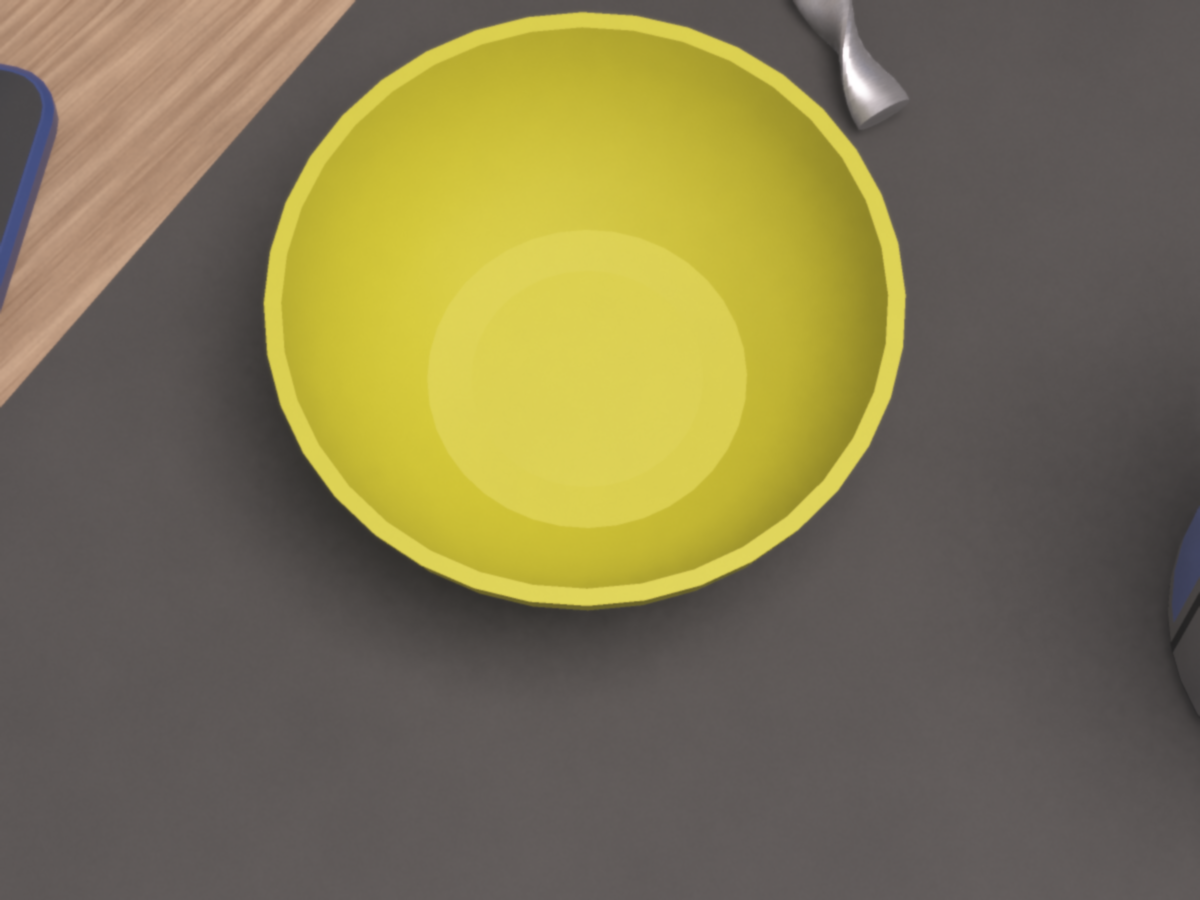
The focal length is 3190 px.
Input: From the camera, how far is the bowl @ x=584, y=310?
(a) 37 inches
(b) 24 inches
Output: (b)
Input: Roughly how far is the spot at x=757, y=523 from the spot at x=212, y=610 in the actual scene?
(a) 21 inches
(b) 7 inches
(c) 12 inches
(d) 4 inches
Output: (d)
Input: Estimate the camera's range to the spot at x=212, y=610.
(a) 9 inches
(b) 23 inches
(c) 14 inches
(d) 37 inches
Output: (b)
